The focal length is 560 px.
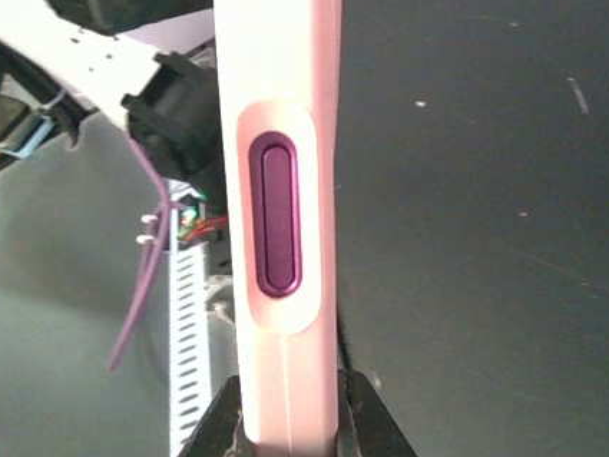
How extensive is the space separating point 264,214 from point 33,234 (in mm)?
721

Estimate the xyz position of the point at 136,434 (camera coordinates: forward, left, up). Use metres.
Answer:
(0.454, 0.136, -0.167)

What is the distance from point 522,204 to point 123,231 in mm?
411

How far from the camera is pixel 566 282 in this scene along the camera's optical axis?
0.367m

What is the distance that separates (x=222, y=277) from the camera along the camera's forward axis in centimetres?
50.0

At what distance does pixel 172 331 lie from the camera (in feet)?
1.629

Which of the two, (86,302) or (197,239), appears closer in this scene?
(197,239)

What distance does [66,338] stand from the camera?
55.9 centimetres

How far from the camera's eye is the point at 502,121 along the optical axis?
18.17 inches

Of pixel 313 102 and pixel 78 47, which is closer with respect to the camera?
pixel 313 102

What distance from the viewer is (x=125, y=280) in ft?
1.864

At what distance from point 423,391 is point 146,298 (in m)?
0.285

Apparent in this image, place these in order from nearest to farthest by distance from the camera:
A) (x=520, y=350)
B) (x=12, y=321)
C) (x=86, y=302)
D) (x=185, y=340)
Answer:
(x=520, y=350) < (x=185, y=340) < (x=86, y=302) < (x=12, y=321)

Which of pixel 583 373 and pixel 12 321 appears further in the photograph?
pixel 12 321

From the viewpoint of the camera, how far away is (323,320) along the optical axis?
0.073m

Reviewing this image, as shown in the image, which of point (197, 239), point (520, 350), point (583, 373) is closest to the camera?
point (583, 373)

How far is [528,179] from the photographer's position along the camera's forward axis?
0.420m

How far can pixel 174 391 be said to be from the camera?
46.0 cm

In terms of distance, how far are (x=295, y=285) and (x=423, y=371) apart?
32.8cm

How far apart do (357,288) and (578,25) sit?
0.971ft

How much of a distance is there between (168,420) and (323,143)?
0.427 metres

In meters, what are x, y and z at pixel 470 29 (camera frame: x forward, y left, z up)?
(0.540, -0.160, 0.192)

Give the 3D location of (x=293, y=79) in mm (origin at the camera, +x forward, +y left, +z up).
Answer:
(65, 1, 17)
